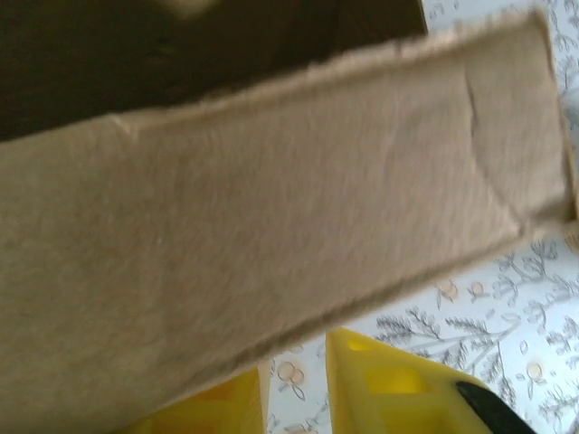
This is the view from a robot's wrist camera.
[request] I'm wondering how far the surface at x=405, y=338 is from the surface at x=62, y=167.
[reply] The distance is about 18 cm.
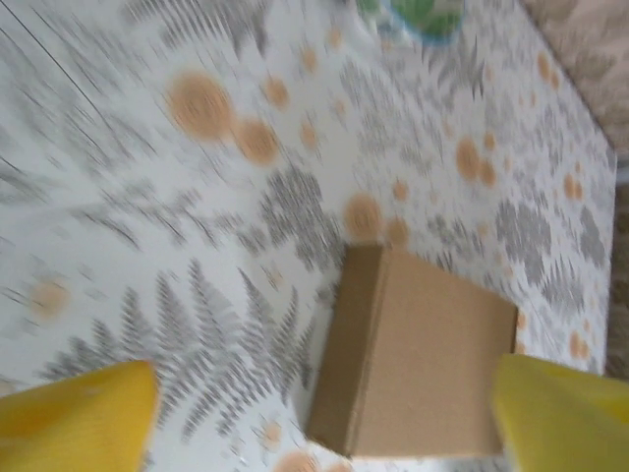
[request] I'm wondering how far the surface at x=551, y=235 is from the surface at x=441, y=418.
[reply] The distance is about 37 cm.
